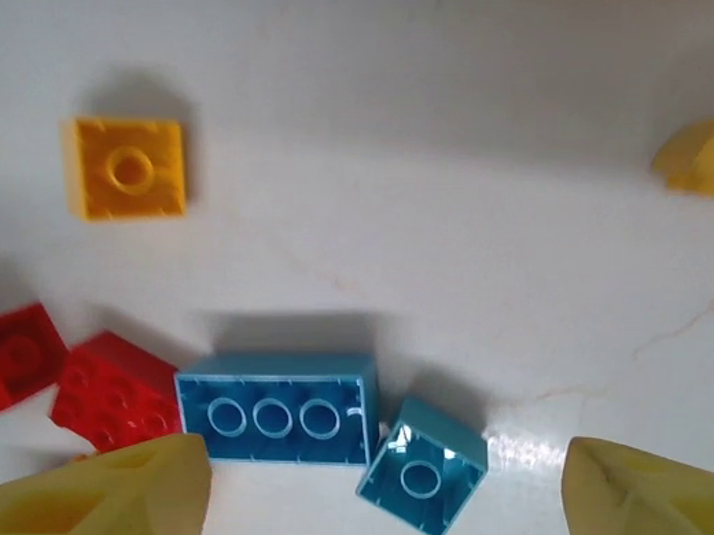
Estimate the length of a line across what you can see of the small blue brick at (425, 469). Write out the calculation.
Physical size: about 3.6 cm
Edges: (398, 517), (455, 419)
Apparent size = sqrt((455 - 398)^2 + (517 - 419)^2) = 113 px
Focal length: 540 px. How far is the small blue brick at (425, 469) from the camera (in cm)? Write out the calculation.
Depth = focal length * physical size / apparent size = 540 * 3.6 / 113 = 17.2 cm
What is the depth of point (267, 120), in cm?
17.9
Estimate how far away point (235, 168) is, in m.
0.18
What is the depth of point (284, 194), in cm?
18.3
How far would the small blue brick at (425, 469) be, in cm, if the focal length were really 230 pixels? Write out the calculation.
Depth = focal length * physical size / apparent size = 230 * 3.6 / 113 = 7.3 cm
